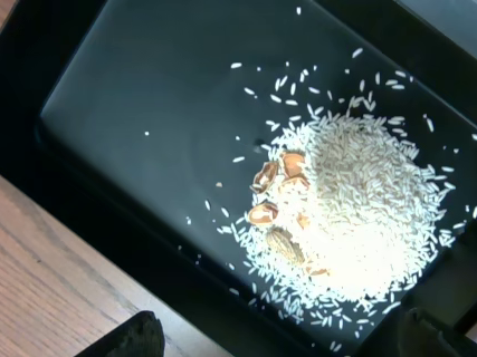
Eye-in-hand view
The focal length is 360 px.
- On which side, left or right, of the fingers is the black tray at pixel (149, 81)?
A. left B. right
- A
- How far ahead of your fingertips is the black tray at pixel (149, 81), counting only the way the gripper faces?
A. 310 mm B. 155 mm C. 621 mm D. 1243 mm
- B
